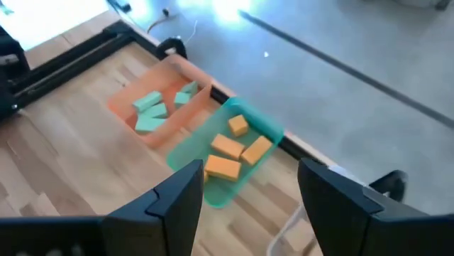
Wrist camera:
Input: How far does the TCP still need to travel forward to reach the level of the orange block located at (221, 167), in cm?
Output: 27.1
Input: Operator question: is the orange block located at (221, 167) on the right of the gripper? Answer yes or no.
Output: No
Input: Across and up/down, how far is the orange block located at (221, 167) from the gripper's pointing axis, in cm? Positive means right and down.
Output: (-2.9, 15.7)
